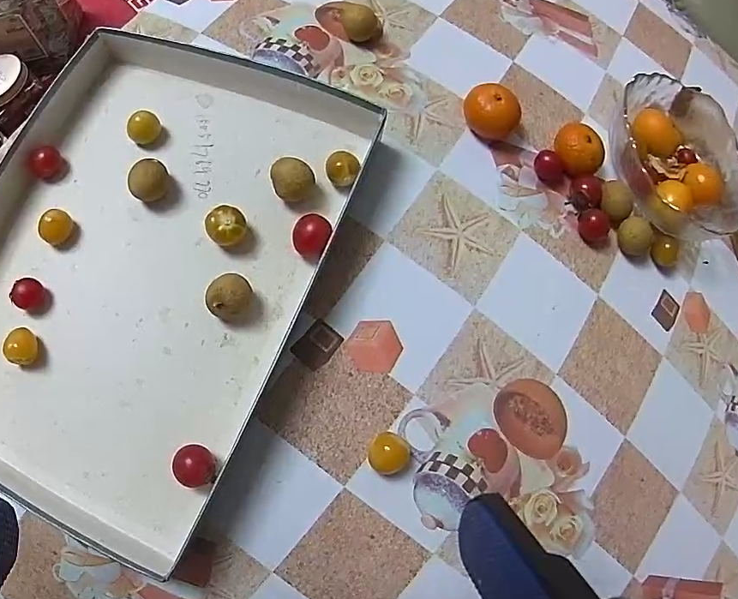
Q1. Work out how far the red tomato at (192, 465) is from the camera's viewpoint. Roughly is fine. Spell it out. Answer "not visible" if you can't see it.
A1. two hundred fifty millimetres

Q2. Tell me the distance between the shallow cream tray at (96, 451) and pixel (609, 362). Roughly is fine. Spell it out. Answer "not visible" if you can't see it.
A2. three hundred nineteen millimetres

